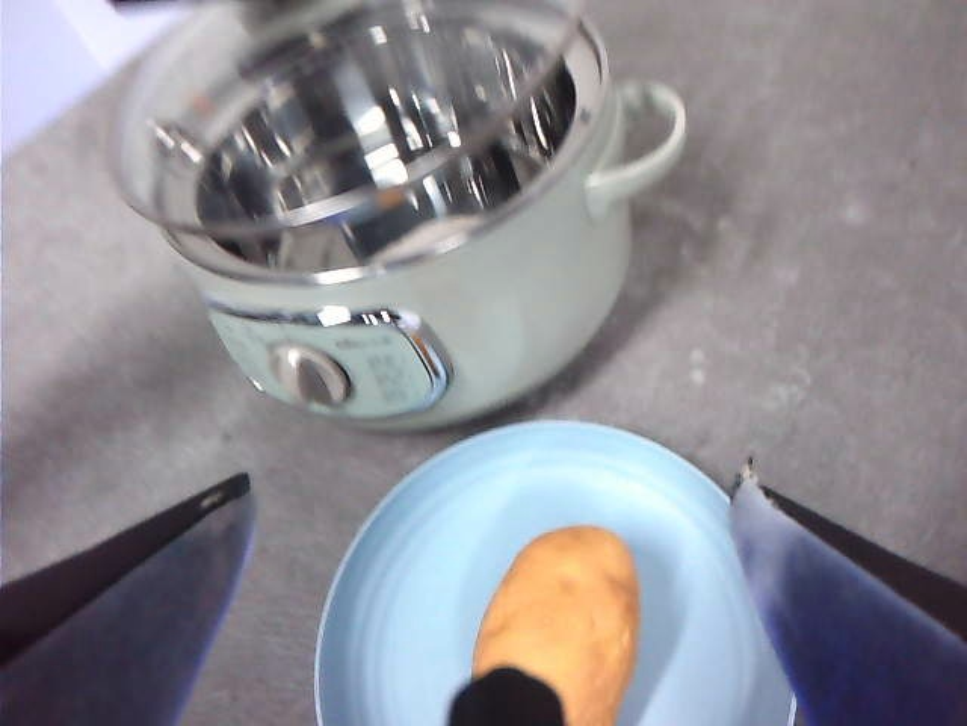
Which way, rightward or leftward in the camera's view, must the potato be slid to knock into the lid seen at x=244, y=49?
leftward
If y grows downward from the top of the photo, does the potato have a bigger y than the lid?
yes
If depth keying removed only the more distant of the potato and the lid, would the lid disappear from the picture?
yes
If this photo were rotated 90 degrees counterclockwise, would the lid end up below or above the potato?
below
